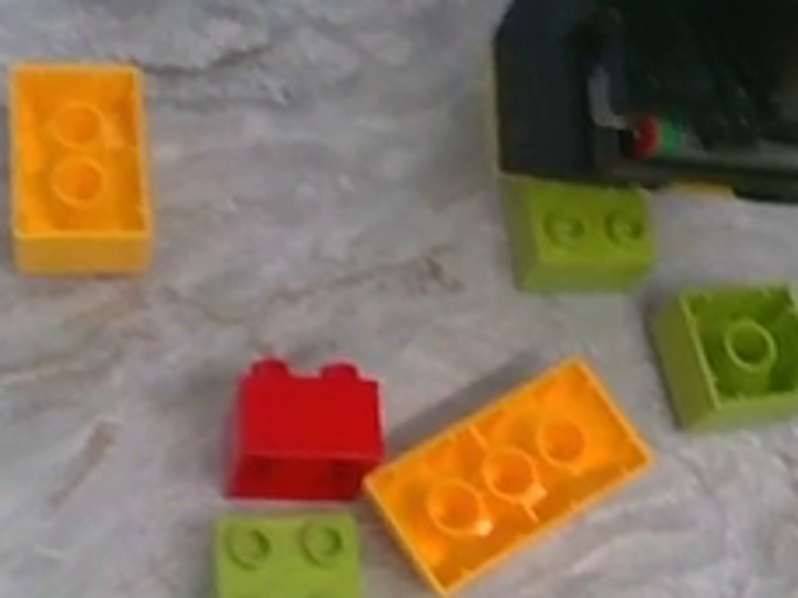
**Which side of the small red brick near x=306, y=424, left or right as the camera sees it, would you poke so that it slides closer to the tilted orange brick near x=505, y=470?
A. left B. right**
A

**Which side of the small red brick near x=306, y=424 needs a block so the tilted orange brick near x=505, y=470 can't slide sideways into it, left or right, from the camera's view?
A. left B. right**
B

